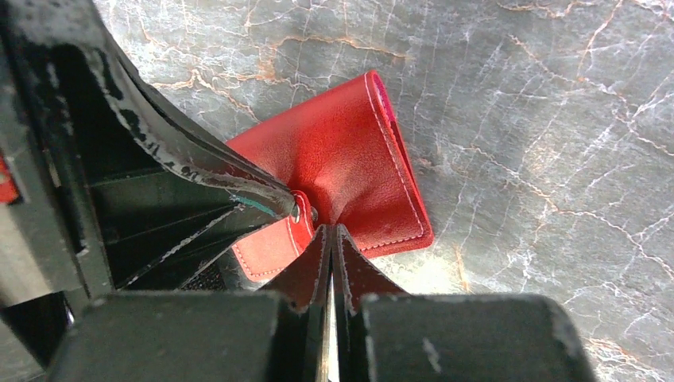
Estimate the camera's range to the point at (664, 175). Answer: Estimated at 0.116 m.
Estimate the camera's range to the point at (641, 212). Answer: Estimated at 0.122 m.
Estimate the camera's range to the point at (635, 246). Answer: Estimated at 0.125 m.
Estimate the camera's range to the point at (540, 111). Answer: Estimated at 0.126 m.
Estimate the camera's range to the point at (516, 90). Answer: Estimated at 0.127 m.
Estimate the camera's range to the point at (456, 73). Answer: Estimated at 0.133 m.
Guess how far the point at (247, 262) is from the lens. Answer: Looks like 0.187 m.
